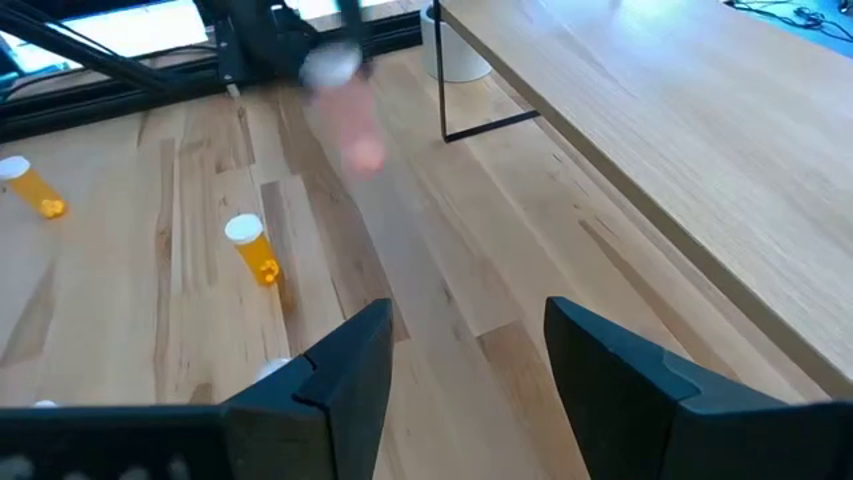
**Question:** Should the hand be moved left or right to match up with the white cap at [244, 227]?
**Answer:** Left.

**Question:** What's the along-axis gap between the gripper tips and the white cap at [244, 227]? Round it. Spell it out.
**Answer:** Twenty-one centimetres.

